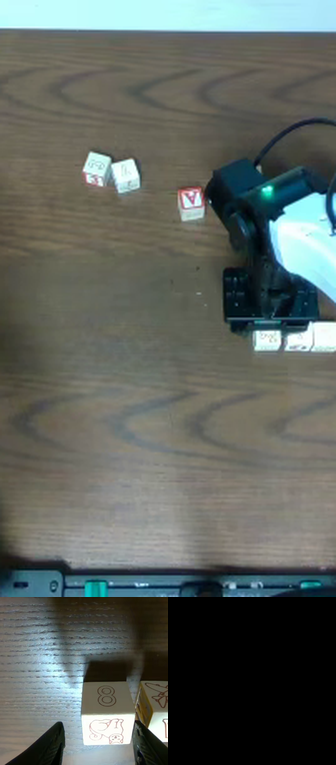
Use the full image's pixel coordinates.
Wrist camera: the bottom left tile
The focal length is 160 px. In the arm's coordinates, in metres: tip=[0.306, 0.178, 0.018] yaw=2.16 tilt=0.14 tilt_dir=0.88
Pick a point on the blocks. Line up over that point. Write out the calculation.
Blocks: at (106, 713)
Where the gripper would land: (95, 734)
Offset right in the image ~ 0.006 m
Offset up in the image ~ 0.018 m
Image right, in the arm's axes = (cos(yaw), sin(yaw)) = (cos(2.16), sin(2.16)) = (-0.556, 0.831)
Image up, in the arm's axes = (-sin(yaw), cos(yaw)) = (-0.831, -0.556)
Move = offset right * image right + offset up * image up = 0.006 * (-0.556, 0.831) + 0.018 * (-0.831, -0.556) = (-0.018, -0.005) m
Goal = tip + move = (0.306, 0.178) + (-0.018, -0.005) = (0.288, 0.173) m
Length of the move = sqrt((-0.018)**2 + (-0.005)**2) = 0.019 m
Lined up already (within 0.02 m)? 0.019 < 0.02, so yes
